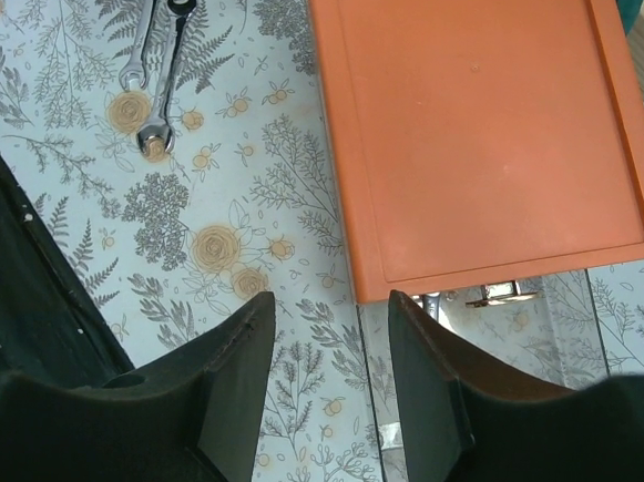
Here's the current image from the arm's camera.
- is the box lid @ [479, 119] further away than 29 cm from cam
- No.
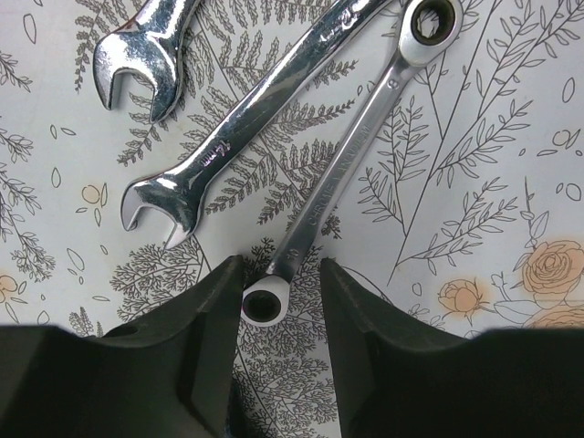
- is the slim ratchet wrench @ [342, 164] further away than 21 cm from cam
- No.
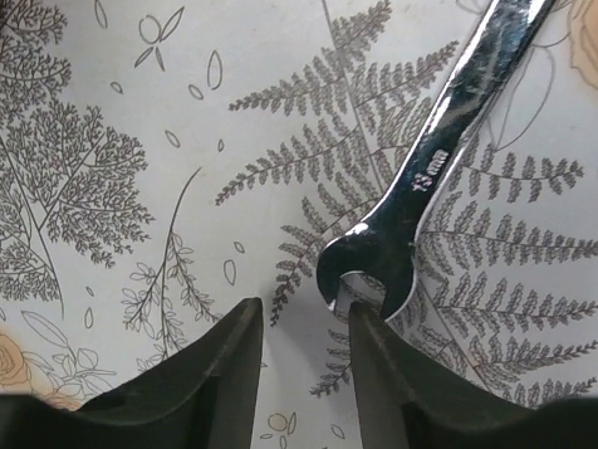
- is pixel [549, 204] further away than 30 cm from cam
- No.
